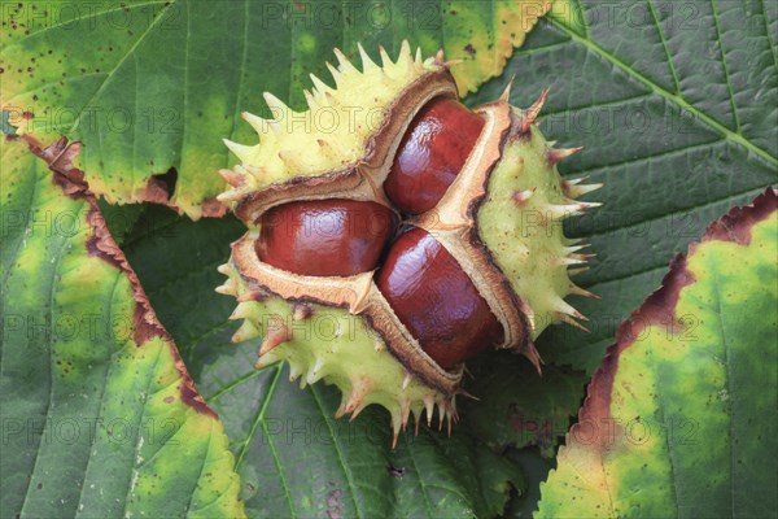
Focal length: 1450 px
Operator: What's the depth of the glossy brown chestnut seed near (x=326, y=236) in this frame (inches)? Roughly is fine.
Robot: 9
